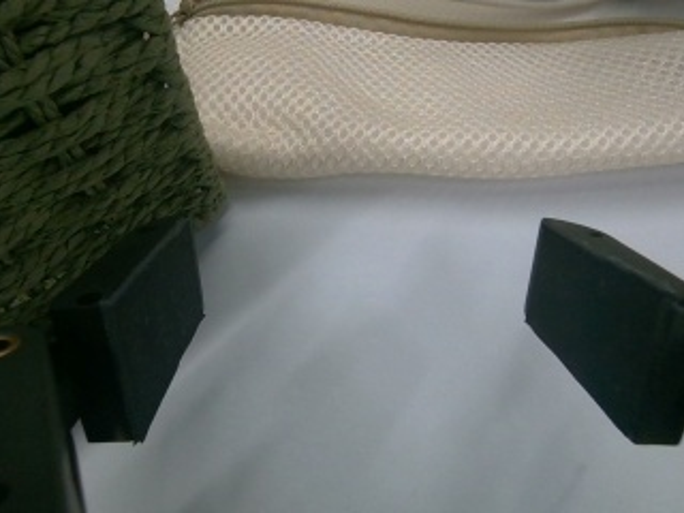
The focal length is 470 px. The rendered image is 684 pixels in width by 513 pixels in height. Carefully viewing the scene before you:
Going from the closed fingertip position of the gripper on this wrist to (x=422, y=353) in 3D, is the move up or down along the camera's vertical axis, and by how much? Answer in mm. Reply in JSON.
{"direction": "down", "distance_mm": 25}

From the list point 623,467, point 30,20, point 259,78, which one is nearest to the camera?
point 30,20

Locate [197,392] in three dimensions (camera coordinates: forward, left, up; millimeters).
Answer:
(119, 37, -35)

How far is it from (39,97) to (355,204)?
9.2cm

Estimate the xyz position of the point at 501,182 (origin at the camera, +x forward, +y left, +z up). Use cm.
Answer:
(16.0, -5.4, 2.5)

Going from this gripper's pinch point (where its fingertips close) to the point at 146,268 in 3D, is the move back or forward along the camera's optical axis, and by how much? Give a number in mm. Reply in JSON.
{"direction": "back", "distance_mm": 33}

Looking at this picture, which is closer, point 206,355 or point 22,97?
point 22,97

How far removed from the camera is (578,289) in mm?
91

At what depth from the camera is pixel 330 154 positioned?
0.145 m

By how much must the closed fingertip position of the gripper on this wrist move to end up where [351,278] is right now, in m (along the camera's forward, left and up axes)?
(0.027, 0.005, -0.005)

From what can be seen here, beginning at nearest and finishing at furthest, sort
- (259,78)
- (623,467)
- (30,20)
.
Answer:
(30,20), (623,467), (259,78)

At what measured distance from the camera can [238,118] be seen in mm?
146

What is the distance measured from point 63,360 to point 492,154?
0.126 meters

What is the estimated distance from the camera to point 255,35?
163mm

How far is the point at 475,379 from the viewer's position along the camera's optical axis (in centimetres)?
12.5

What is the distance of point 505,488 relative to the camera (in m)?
0.112

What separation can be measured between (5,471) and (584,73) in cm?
19.7

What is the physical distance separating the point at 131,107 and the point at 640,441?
117 mm

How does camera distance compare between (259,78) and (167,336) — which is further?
(259,78)

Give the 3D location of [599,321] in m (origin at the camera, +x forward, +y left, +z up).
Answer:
(0.085, -0.047, -0.012)

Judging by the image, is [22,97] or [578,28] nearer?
[22,97]

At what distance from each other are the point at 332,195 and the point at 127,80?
7.3 cm

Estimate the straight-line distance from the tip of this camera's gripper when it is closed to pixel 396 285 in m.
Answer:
0.029

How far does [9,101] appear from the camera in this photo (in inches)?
3.19

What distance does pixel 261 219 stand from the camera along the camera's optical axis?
0.147 meters

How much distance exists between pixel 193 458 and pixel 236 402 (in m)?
0.016

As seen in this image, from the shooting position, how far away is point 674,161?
0.153m
